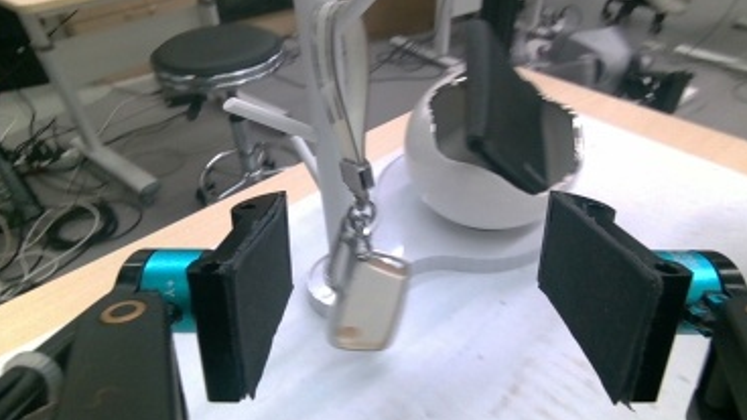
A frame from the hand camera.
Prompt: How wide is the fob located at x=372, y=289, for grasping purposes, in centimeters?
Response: 3.5 cm

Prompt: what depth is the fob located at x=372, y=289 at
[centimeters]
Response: 23.7 cm

